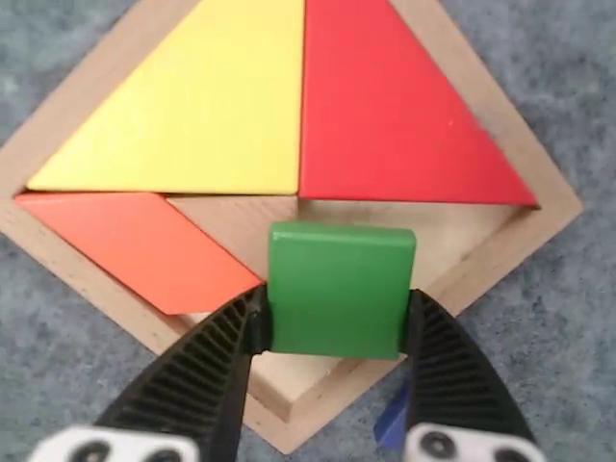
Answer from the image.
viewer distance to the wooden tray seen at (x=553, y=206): 12.8 centimeters
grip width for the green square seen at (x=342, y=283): 3.6 centimeters
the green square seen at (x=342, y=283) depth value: 10.9 centimeters
